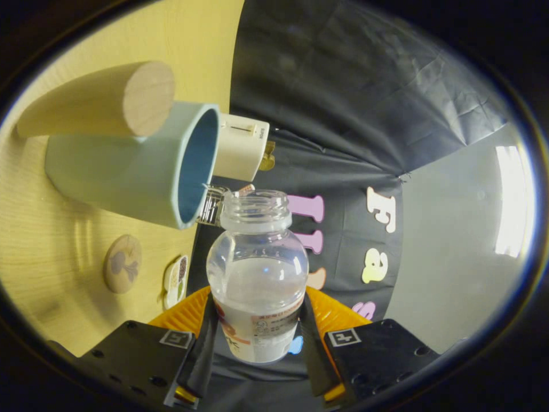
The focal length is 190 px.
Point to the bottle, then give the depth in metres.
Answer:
[258, 274], 0.091 metres

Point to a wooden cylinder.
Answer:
(103, 103)

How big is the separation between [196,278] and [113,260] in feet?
2.108

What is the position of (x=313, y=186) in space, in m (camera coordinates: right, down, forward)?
(0.220, -0.127, 1.034)

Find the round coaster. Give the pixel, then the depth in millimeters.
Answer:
(122, 264), 137 millimeters

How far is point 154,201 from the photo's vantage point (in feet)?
0.190

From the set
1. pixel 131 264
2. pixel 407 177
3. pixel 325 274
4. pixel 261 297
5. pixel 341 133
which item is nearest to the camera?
pixel 261 297

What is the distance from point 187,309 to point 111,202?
85 mm

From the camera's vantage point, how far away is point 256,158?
1.453ft

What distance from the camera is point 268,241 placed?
0.099 metres

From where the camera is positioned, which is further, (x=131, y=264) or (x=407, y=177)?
(x=407, y=177)

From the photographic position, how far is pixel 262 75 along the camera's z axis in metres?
0.706

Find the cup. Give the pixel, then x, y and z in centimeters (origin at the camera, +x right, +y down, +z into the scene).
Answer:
(131,171), at (-5.0, -1.5, 5.1)

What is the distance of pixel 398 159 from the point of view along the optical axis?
121.6 centimetres

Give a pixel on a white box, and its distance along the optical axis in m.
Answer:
[241, 146], 0.423 m

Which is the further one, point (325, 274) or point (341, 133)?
point (341, 133)

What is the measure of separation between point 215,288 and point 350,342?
8.1 centimetres

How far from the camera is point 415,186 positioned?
1.334m

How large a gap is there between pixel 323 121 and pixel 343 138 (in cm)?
21.7

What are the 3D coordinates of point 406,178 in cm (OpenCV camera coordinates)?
(121.1, -30.1, 138.7)

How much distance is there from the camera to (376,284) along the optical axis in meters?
0.964

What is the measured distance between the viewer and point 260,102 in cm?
88.9
